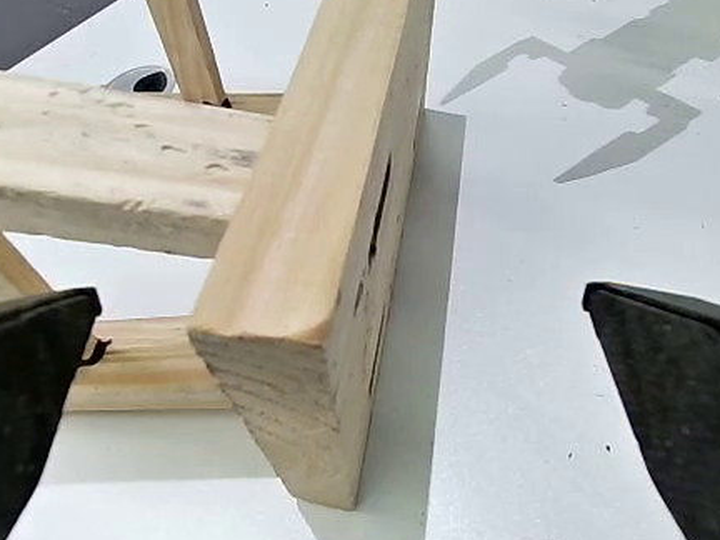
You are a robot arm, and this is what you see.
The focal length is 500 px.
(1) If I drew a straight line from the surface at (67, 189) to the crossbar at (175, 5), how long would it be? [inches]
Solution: 7.4 inches
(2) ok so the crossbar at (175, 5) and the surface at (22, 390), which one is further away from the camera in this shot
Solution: the crossbar at (175, 5)
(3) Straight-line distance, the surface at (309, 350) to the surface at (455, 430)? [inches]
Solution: 5.0 inches
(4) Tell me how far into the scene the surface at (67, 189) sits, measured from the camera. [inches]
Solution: 3.8 inches
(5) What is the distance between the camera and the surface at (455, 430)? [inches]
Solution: 7.4 inches
